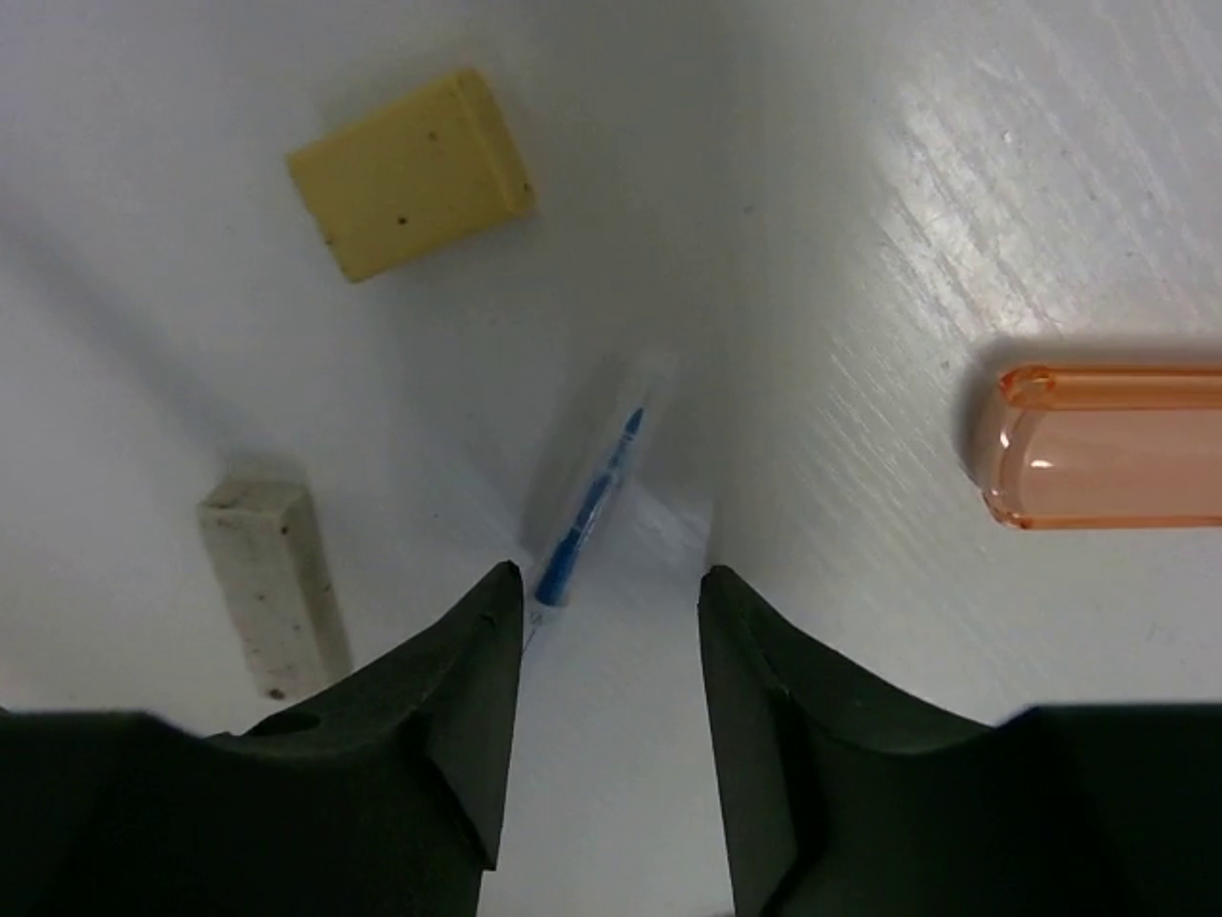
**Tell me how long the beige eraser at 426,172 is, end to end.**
Roughly 1.3 inches.

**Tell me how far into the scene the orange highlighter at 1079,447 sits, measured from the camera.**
The orange highlighter at 1079,447 sits about 4.6 inches away.

